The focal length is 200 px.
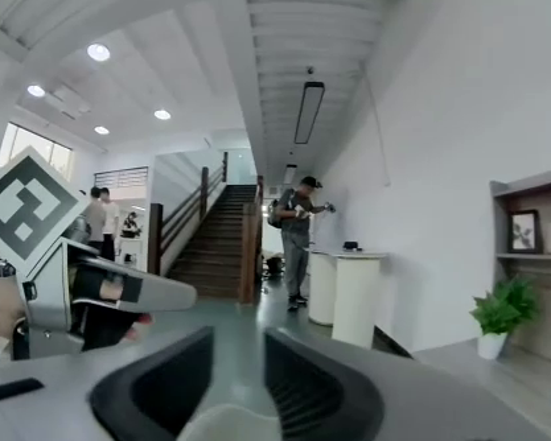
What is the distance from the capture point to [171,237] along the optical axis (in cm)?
303.2

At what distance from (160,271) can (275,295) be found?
184.6cm

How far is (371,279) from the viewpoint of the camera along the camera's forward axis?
1.247 m

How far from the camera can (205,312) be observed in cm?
204.6

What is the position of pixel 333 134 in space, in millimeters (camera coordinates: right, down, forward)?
(965, -1386, 3119)

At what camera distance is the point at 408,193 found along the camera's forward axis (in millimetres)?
1361

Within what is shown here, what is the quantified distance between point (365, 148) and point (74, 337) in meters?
2.425

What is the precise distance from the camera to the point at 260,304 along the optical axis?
2.545 m

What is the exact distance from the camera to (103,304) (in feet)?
0.324

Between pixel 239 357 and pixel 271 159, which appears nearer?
pixel 239 357

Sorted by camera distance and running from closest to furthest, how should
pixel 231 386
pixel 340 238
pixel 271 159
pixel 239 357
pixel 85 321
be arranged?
pixel 85 321 < pixel 231 386 < pixel 239 357 < pixel 340 238 < pixel 271 159

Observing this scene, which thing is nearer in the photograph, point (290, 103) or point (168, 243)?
point (290, 103)

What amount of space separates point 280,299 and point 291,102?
2748mm

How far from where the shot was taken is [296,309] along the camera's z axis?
93.96 inches

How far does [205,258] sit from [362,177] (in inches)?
107.56

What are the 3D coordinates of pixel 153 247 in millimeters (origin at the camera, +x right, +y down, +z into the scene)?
(-1715, 381, 2457)

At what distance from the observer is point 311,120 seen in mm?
2329

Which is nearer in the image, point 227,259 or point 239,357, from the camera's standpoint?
point 239,357

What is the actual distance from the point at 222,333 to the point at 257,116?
2.554m

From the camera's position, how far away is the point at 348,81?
6.653 ft

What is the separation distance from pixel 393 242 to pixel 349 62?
1.791 m

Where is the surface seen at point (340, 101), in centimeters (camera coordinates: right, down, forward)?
(88.0, -153.4, 239.3)

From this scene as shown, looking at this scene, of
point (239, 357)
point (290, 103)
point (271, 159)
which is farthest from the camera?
point (271, 159)
